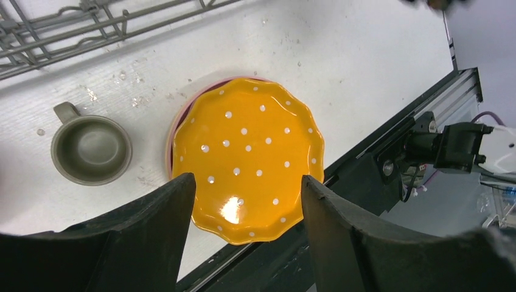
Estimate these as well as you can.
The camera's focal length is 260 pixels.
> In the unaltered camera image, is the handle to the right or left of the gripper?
left
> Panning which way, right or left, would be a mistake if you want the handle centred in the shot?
right
